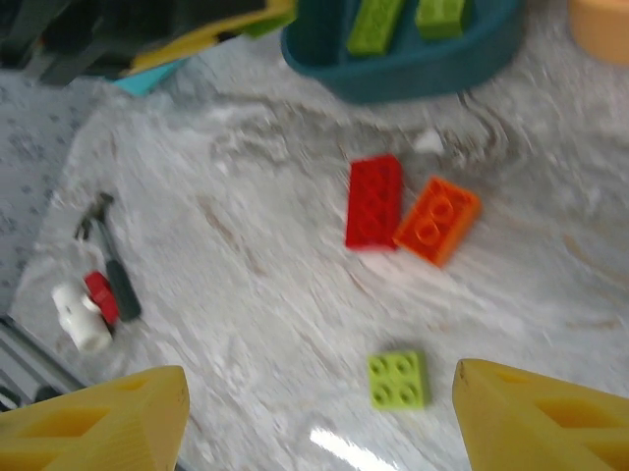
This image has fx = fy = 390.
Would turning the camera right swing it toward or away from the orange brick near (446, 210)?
Toward

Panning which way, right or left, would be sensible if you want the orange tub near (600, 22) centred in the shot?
Right

